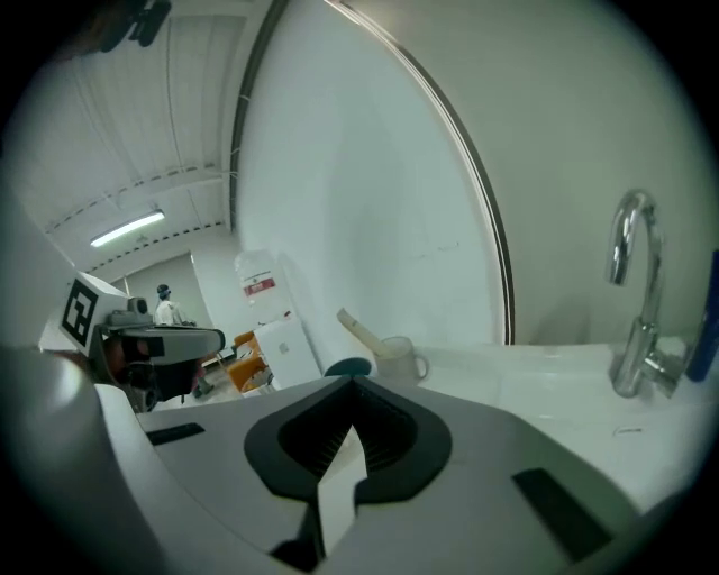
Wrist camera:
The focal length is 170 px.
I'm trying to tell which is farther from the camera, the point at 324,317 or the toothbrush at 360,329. the point at 324,317
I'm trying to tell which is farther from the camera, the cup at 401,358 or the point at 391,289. the point at 391,289
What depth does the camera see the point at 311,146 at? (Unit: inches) 19 inches
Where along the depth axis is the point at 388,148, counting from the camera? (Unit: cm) 30 centimetres
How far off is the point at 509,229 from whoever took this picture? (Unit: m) 0.21 metres
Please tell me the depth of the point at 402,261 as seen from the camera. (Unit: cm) 38 centimetres
